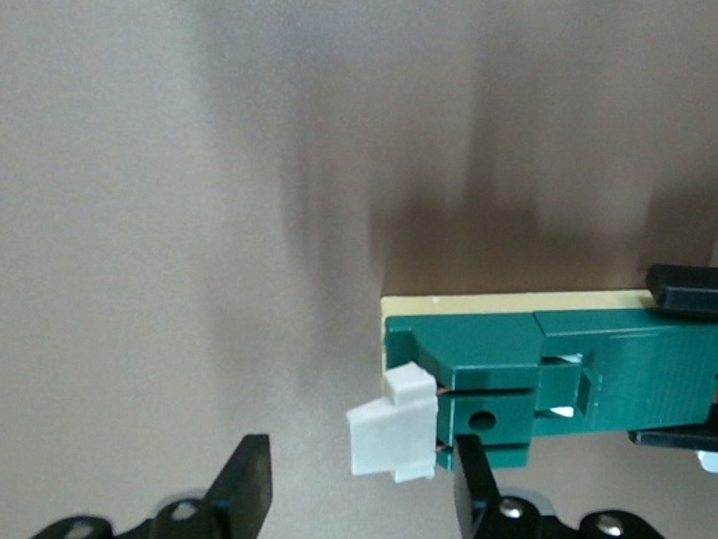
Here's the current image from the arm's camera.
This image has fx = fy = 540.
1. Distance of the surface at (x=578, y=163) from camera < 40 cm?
Yes
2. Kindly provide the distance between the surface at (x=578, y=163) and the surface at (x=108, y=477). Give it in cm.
23
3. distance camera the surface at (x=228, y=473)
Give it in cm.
14
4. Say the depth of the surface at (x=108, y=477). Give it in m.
0.23
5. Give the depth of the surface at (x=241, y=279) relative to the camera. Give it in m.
0.20
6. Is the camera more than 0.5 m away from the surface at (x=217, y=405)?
No
